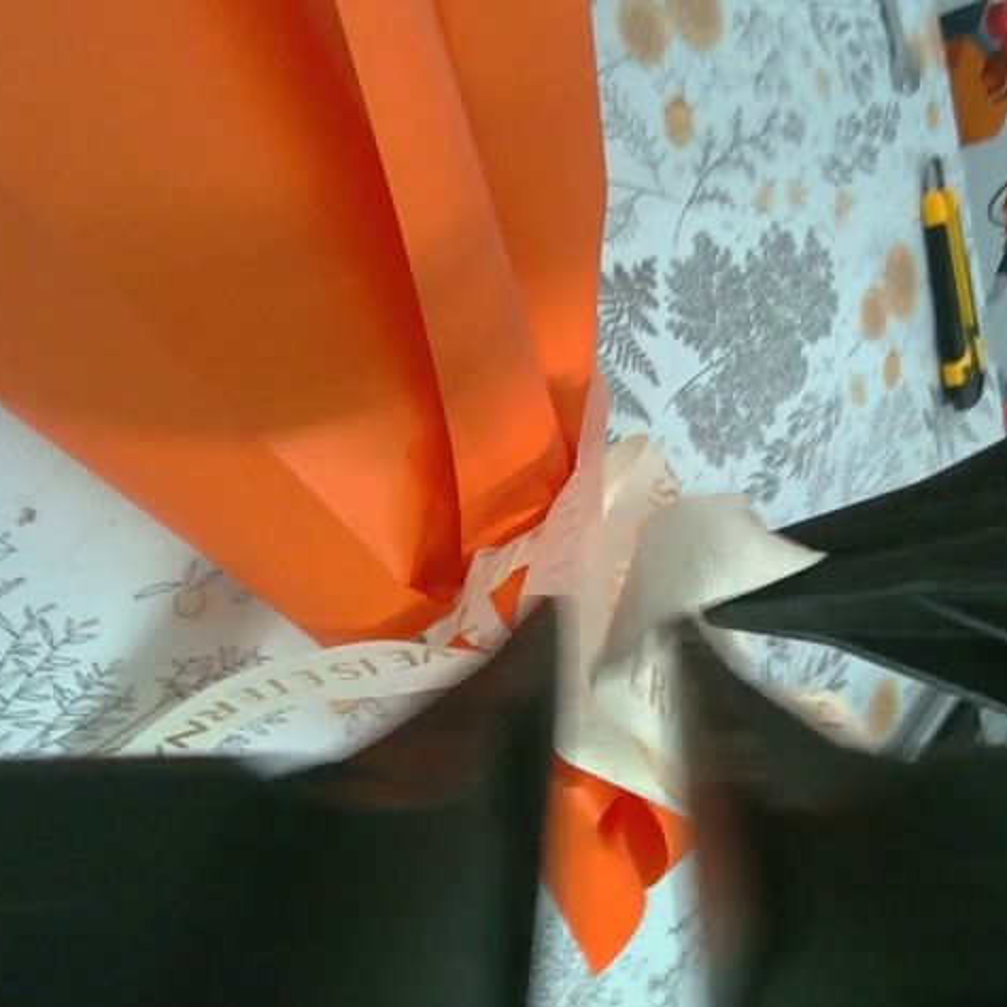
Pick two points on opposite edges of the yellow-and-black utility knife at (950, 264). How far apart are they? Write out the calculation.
Real size ~ 16.4 cm
Edges: (939, 157), (967, 408)
Apparent size = sqrt((967 - 939)**2 + (408 - 157)**2) = 253 px
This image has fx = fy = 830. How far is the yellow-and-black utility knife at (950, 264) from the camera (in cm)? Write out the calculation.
Depth = focal length * real size / apparent size = 830 * 16.4 / 253 = 53.8 cm
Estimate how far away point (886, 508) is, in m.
0.141
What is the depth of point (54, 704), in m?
0.208
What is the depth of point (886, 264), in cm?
49.9
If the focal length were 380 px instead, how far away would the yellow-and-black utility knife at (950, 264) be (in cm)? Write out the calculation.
Depth = focal length * real size / apparent size = 380 * 16.4 / 253 = 24.6 cm
